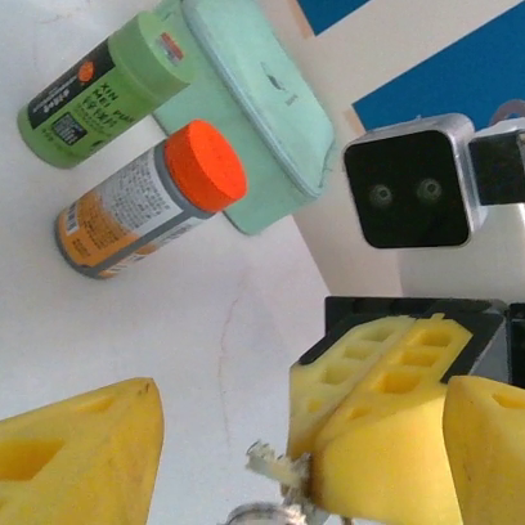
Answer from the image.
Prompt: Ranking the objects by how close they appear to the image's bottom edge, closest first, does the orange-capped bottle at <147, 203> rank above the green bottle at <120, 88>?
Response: Yes.

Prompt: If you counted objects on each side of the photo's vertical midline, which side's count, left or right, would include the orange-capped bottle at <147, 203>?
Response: Left.

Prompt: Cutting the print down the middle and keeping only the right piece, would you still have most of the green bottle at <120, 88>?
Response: No.

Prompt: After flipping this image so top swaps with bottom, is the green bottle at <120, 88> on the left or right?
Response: Left.

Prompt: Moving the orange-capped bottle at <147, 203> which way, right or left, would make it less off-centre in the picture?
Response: Right.

